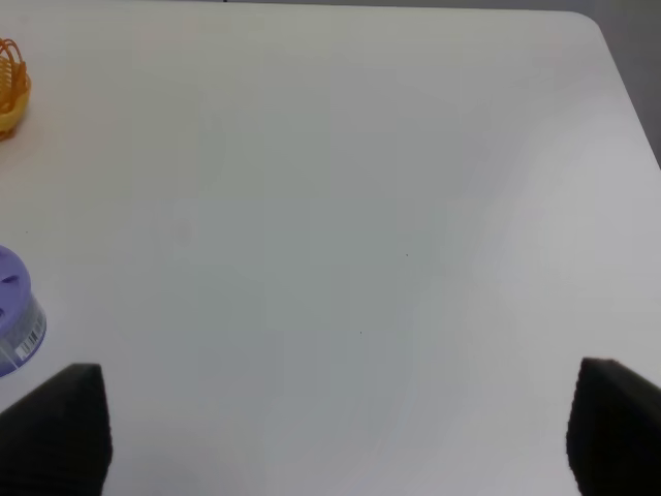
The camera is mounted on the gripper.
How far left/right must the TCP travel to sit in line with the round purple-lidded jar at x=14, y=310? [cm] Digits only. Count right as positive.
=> -17.3
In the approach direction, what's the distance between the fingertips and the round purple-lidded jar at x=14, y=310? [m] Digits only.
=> 0.220
